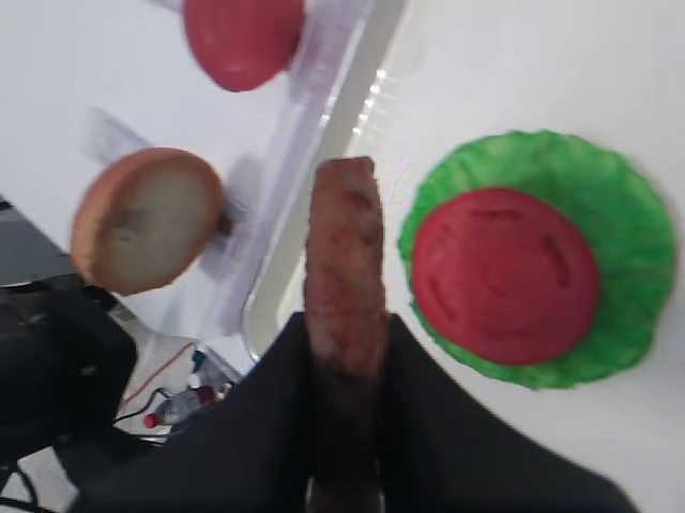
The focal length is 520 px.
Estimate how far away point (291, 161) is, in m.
0.325
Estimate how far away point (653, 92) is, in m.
0.228
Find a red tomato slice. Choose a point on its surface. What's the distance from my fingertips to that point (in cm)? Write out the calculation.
Where the fingertips would meet: at (343, 347), depth ≈ 12.2 cm
Red tomato slice: at (505, 275), depth ≈ 23.5 cm
Ahead = object depth - fingertip depth = 23.5 - 12.2 = 11.3 cm
Right of the fingertips ≈ 7.2 cm
Down from the fingertips ≈ -0.9 cm
Total distance = √(ahead² + right² + down²) = √(11.3² + 7.2² + (-0.9)²) = 13.4 cm
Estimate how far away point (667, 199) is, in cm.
23.0
